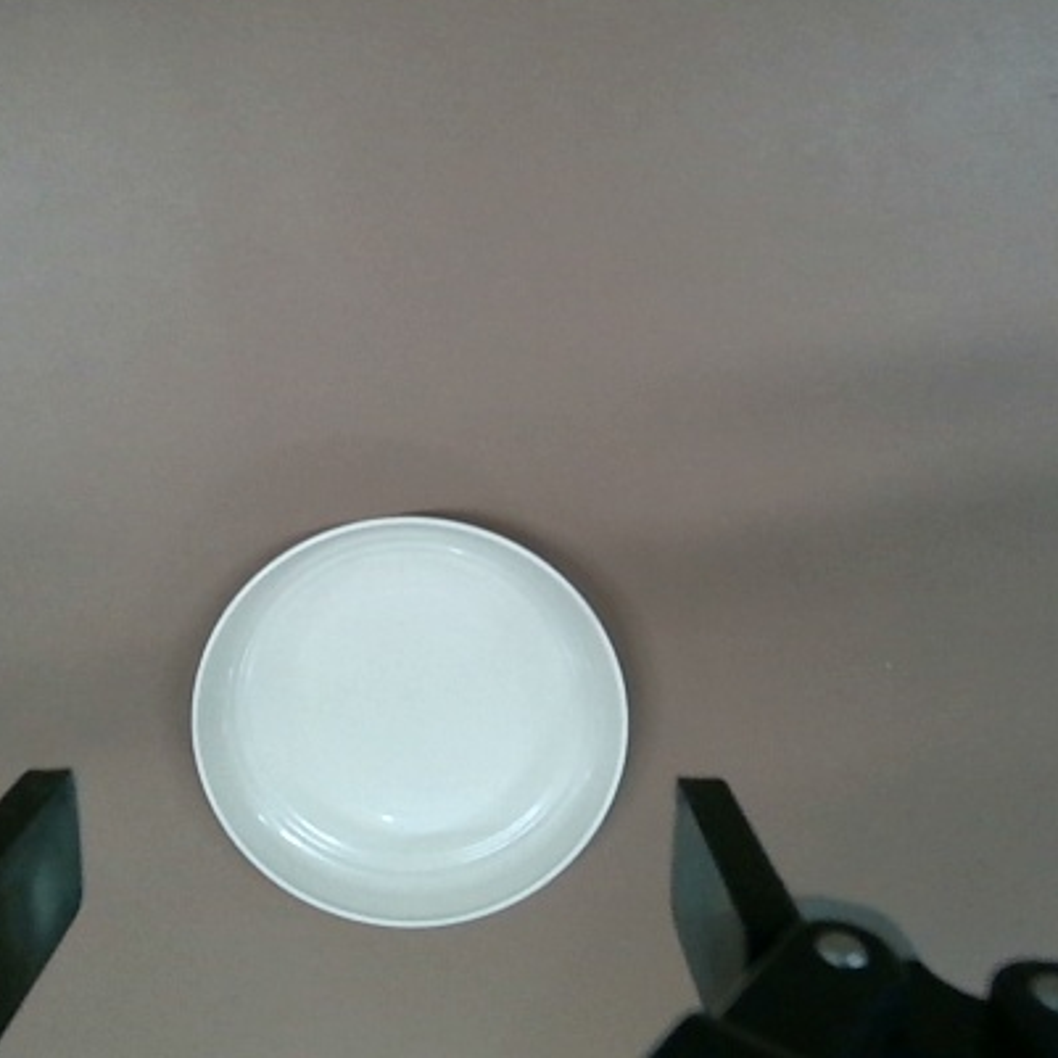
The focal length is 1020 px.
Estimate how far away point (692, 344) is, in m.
0.455
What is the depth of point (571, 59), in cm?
43.7
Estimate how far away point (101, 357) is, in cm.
46.1
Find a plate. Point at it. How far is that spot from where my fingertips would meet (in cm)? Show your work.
Where the fingertips would meet: pixel (385, 800), depth ≈ 16.4 cm
Plate: pixel (412, 700), depth ≈ 47.7 cm
Ahead = object depth − fingertip depth = 47.7 − 16.4 = 31.3 cm
Right of the fingertips ≈ -0.8 cm
Down from the fingertips ≈ 6.7 cm
Straight-line distance = √(ahead² + right² + down²) = √(31.3² + (-0.8)² + 6.7²) = 32.0 cm
